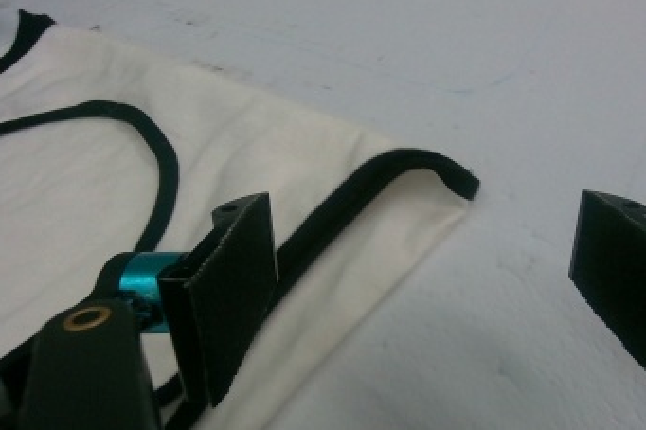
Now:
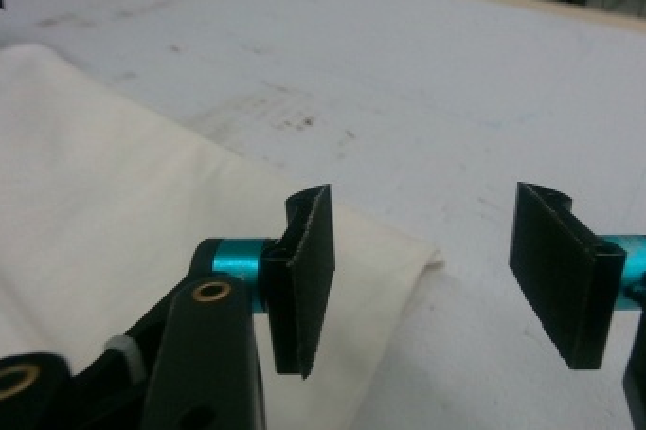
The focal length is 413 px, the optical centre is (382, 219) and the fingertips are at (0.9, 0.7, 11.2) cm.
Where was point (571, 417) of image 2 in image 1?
out of view
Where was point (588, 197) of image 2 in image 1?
[580, 175]
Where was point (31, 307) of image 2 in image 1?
out of view
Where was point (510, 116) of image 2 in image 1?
[485, 78]
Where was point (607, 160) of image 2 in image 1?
[602, 125]
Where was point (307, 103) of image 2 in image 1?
[245, 84]
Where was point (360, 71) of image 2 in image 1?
[308, 37]
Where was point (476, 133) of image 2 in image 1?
[444, 104]
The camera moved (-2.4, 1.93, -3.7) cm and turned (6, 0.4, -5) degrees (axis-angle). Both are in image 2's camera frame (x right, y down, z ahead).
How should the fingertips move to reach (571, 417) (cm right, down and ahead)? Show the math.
Match in image 1: out of view, so can't triangulate
Depth ≈ 13.7 cm
Right of the camera = (x - centre x) · depth / focal length = (571 - 382) · 13.7 / 413 = 6.3 cm
Down from the camera = (y - centre y) · depth / focal length = (417 - 219) · 13.7 / 413 = 6.6 cm
Offset = (right, down, depth) - fingertips = (6.3, 6.6, 13.7) - (0.9, 0.7, 11.2) = (5.4, 5.9, 2.5) cm
Is that point where the fingertips would close? no
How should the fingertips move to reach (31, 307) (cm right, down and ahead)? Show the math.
Match in image 1: out of view, so can't triangulate
Depth ≈ 17.2 cm
Right of the camera ≈ -14.8 cm
Down from the camera ≈ 3.7 cm
Offset = (right, down, depth) - fingertips = (-14.8, 3.7, 17.2) - (0.9, 0.7, 11.2) = (-15.7, 3.0, 6.0) cm
Is that point where the fingertips would close? no
